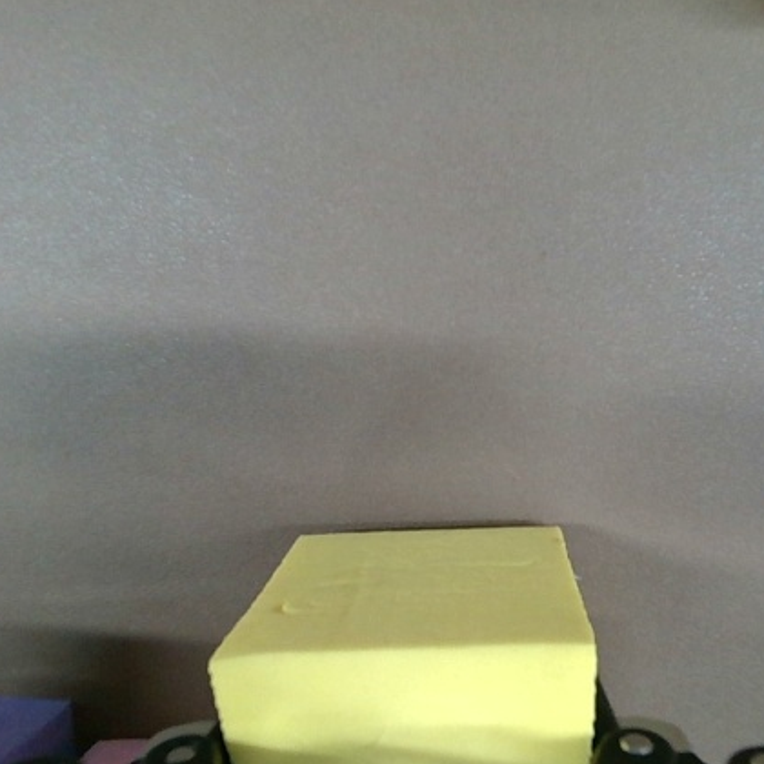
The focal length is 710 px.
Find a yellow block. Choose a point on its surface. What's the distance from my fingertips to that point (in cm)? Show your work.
Where the fingertips would meet: at (427, 677), depth ≈ 16.4 cm
Yellow block: at (402, 683), depth ≈ 10.7 cm
Ahead = object depth − fingertip depth = 10.7 − 16.4 = -5.7 cm
Right of the fingertips ≈ 0.0 cm
Down from the fingertips ≈ -2.0 cm
Total distance = √(ahead² + right² + down²) = √((-5.7)² + 0.0² + (-2.0)²) = 6.0 cm
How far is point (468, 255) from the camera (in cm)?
16.8
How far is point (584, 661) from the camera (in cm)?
10.8
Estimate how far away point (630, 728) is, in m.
0.117
